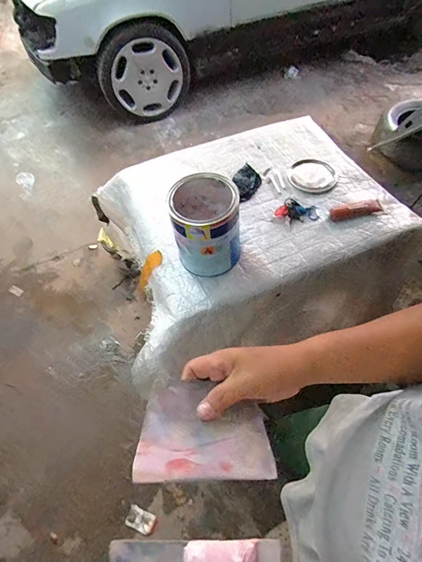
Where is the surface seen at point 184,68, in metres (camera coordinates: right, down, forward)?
(-0.188, -1.534, 2.522)

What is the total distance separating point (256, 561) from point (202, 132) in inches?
103.10

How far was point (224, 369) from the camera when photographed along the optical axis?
15.30 inches

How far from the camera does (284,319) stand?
1.116 metres

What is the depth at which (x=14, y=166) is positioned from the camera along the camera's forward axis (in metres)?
2.421

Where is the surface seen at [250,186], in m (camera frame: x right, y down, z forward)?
(0.122, -0.290, 1.070)

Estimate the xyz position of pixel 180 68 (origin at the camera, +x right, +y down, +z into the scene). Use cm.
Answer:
(-22.2, -152.6, 251.6)

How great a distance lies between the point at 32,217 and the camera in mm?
2232

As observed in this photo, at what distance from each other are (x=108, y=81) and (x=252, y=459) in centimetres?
279.4

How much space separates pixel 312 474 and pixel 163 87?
2713 millimetres

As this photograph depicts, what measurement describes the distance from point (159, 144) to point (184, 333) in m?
1.983

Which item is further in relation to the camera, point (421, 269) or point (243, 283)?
point (421, 269)

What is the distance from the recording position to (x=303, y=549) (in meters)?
0.557

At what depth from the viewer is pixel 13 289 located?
1.851 metres

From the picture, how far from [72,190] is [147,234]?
1474 mm

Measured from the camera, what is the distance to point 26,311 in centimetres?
180.0

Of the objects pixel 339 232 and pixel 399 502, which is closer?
pixel 399 502

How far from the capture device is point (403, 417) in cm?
35.4

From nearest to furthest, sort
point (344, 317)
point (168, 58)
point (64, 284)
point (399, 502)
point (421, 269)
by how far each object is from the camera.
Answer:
point (399, 502) < point (344, 317) < point (421, 269) < point (64, 284) < point (168, 58)

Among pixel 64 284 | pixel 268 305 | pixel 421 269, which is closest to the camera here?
pixel 268 305

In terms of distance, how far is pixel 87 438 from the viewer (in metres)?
1.428

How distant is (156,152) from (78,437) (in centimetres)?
187.8

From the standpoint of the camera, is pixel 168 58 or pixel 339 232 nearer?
pixel 339 232
